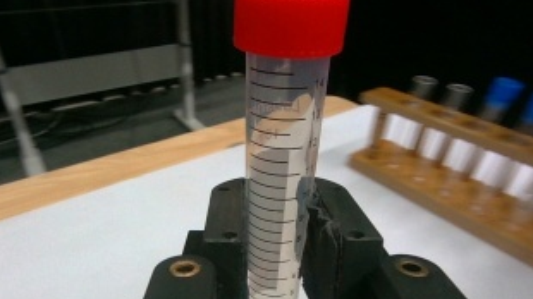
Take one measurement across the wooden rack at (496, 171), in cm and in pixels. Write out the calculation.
Actual size ≈ 8.6 cm
Opposite edges: (466, 228), (516, 136)
Size in pixels = sqrt((516 - 466)^2 + (228 - 136)^2) = 105 px
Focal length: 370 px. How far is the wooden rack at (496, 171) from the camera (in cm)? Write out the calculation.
Distance from the camera = focal length * actual size / size in pixels = 370 * 8.6 / 105 = 30.3 cm
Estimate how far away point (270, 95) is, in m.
0.064
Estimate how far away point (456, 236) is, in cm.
32.7
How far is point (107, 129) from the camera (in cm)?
181.4
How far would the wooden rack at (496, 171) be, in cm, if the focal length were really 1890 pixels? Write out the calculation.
Distance from the camera = focal length * actual size / size in pixels = 1890 * 8.6 / 105 = 154.8 cm
